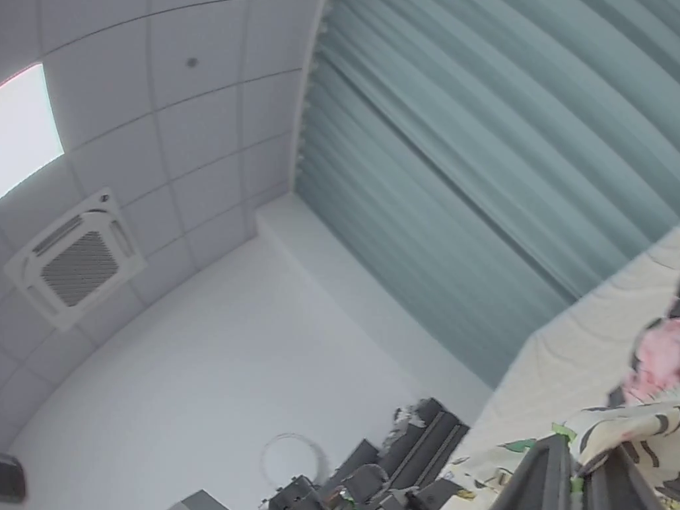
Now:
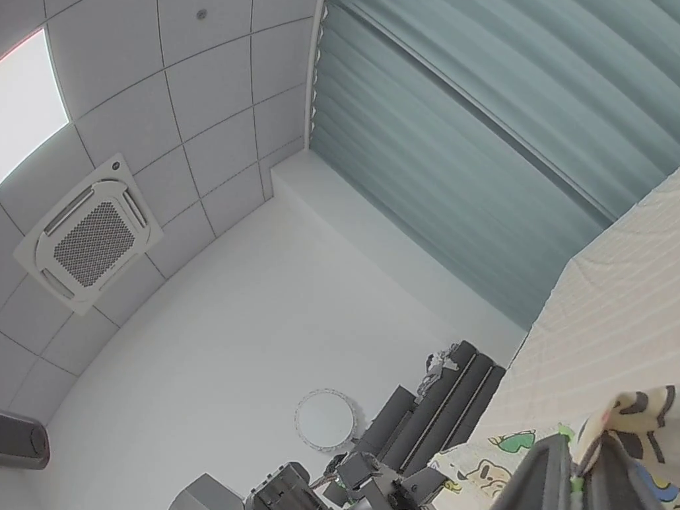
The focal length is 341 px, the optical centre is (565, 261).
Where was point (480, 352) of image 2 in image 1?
[447, 410]
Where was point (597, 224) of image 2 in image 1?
[562, 299]
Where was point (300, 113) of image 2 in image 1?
[287, 159]
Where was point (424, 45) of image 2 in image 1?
[402, 113]
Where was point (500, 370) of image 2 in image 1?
[465, 429]
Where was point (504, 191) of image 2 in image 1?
[473, 259]
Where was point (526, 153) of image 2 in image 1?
[495, 226]
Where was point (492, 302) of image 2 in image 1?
[462, 360]
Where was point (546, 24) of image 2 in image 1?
[515, 105]
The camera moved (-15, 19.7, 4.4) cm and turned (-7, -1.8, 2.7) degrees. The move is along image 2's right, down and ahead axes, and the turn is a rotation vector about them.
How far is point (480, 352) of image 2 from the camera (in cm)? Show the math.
Match in image 1: (447, 410)
Lens distortion: too large to triangulate
Depth ~ 286.8 cm
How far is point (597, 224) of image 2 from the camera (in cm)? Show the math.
Match in image 1: (562, 299)
Lens distortion: small
Corrected for the turn = (562, 299) rotated by (7, 1.8, -2.7) degrees = (574, 257)
Parallax in y = 257 - 224 = 33 px
Pixels from centre = 257 - 261 = -4 px
Depth = (focal length * move down - pixels from centre * move ahead) / parallax = (341 * 19.7 - (-4) * 4.4) / 33 = (6717.7 - (-17.6)) / 33 = 6735.3 / 33 = 204.1 cm
